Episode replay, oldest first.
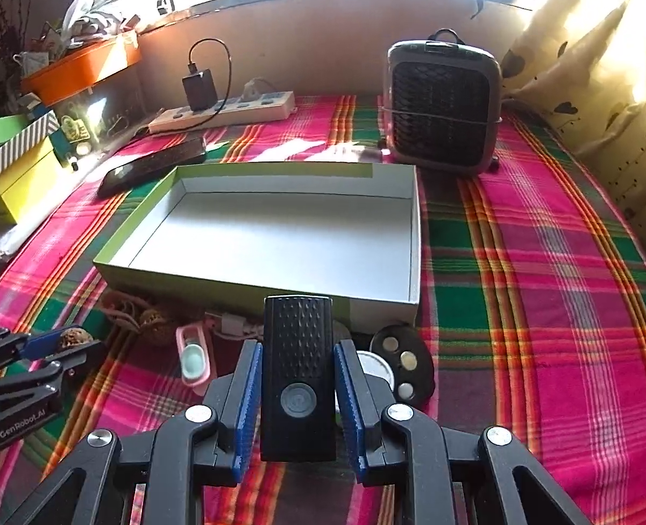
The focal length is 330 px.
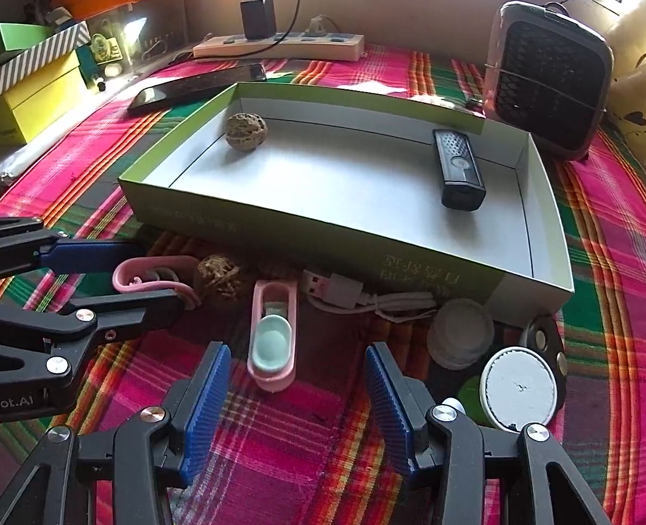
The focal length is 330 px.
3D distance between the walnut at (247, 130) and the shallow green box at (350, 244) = 5.1 inches
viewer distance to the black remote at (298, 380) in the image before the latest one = 4.4 inches
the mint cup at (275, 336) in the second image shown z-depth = 4.7 inches
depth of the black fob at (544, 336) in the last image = 4.6 inches
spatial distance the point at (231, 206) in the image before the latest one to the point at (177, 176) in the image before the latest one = 2.9 inches
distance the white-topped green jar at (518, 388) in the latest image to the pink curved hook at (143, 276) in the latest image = 6.8 inches
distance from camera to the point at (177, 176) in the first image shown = 12.4 inches
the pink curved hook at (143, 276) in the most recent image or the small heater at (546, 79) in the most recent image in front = the pink curved hook
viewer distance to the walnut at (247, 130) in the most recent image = 8.4 inches
